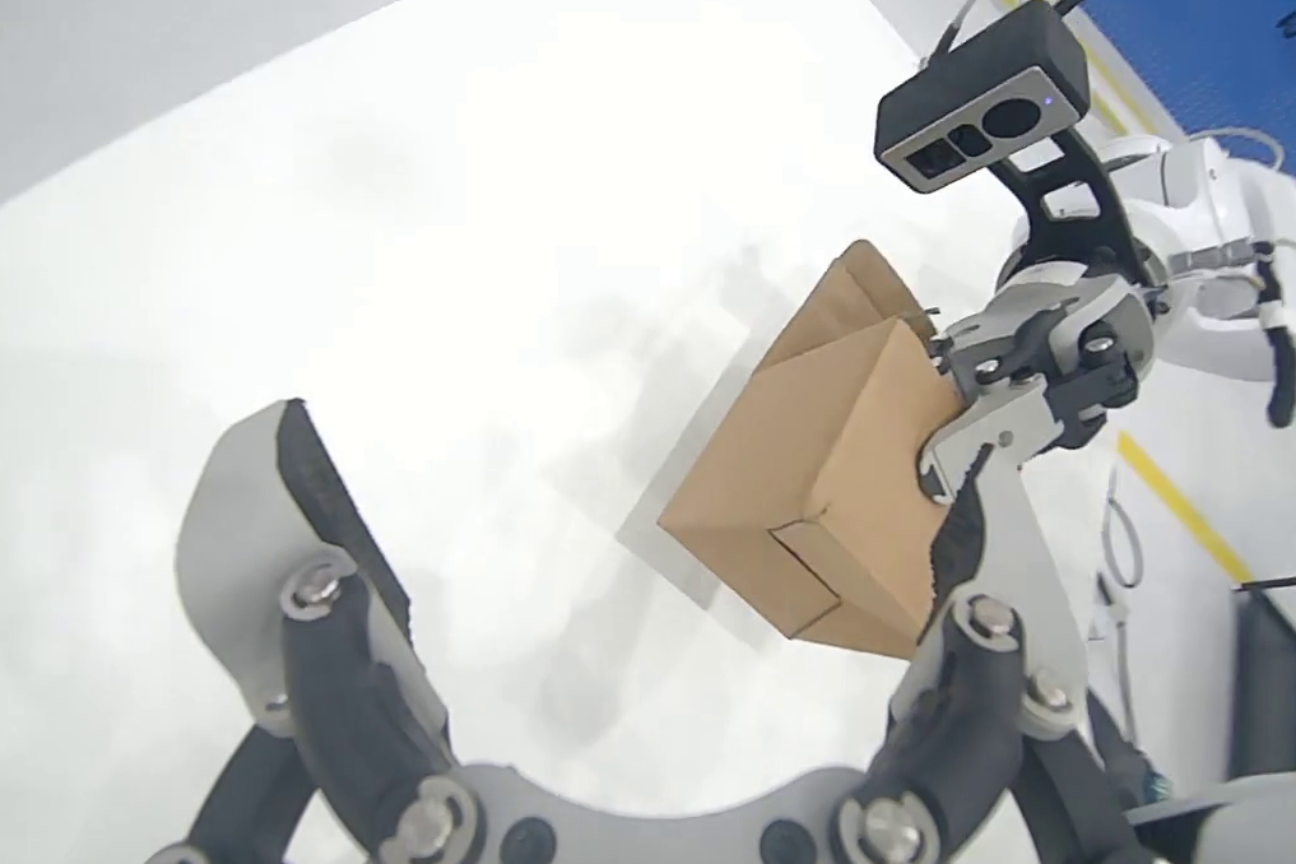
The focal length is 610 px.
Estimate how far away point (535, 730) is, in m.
0.237
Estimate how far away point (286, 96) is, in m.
0.262
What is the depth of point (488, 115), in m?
0.312
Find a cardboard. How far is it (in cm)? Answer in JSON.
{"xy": [806, 505], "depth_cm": 17.1}
